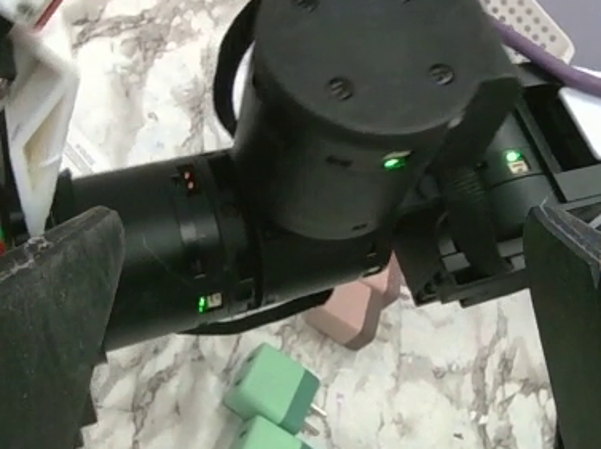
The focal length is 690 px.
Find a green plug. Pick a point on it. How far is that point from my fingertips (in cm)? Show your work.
Where the fingertips would meet: at (325, 224), depth ≈ 14.9 cm
Green plug: at (274, 390), depth ≈ 41.4 cm
Forward = object depth - fingertip depth = 41.4 - 14.9 = 26.5 cm
Right of the fingertips ≈ -4.3 cm
Down from the fingertips ≈ 13.4 cm
Total distance = sqrt(forward^2 + right^2 + down^2) = sqrt(26.5^2 + (-4.3)^2 + 13.4^2) = 30.0 cm
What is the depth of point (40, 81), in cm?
16.6
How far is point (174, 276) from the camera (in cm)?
20.6
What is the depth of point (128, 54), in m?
0.531
